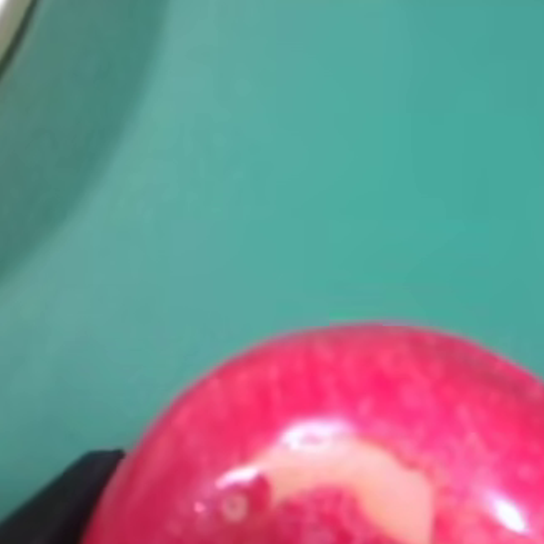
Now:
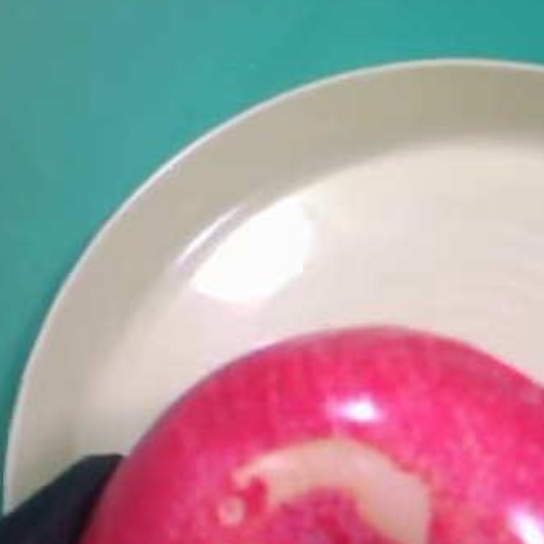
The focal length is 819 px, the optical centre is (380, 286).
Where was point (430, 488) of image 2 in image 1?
moved
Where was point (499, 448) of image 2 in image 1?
moved
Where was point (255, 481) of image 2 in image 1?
moved
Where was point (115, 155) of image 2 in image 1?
out of view
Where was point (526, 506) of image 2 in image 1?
moved
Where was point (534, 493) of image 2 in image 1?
moved
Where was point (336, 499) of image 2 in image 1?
moved
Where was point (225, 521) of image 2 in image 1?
moved
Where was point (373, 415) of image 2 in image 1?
moved
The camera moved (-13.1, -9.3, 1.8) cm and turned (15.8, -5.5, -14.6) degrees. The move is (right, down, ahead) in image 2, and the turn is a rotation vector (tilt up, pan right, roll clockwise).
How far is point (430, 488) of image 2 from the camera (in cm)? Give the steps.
In image 1: it moved, so can't triangulate
Depth by eye ≈ 8.1 cm
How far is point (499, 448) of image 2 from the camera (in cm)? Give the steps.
In image 1: it moved, so can't triangulate
Depth by eye ≈ 8.4 cm
